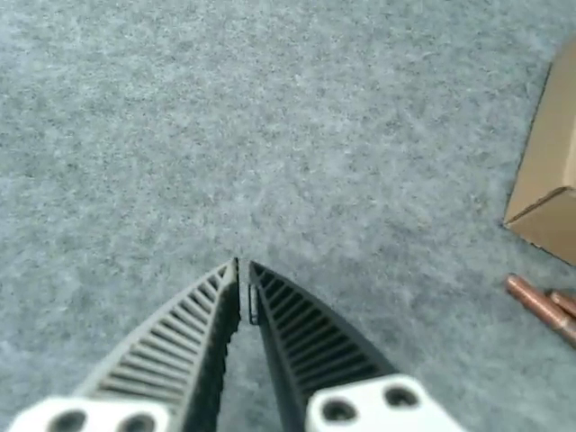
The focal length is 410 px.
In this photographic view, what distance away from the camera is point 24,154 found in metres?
0.189

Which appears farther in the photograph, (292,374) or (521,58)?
(521,58)

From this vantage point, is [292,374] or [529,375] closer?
[292,374]

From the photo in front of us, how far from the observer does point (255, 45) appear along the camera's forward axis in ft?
0.743

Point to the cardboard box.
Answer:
[551,172]

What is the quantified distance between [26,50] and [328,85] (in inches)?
6.33

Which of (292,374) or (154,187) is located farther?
(154,187)

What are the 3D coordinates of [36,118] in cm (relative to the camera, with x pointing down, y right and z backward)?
(-4.8, -12.1, -19.8)

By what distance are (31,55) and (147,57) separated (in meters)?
0.060

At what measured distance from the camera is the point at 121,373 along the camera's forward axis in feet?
0.271

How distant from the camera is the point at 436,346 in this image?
16.9 cm

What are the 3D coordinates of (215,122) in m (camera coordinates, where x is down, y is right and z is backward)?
(-0.047, -0.035, -0.201)

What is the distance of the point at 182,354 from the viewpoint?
89 millimetres

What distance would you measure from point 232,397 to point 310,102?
0.146 meters

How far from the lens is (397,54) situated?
23.3cm

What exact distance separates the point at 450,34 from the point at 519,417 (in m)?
0.206

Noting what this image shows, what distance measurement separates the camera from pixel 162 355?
0.088 m

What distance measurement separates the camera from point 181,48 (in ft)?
0.728
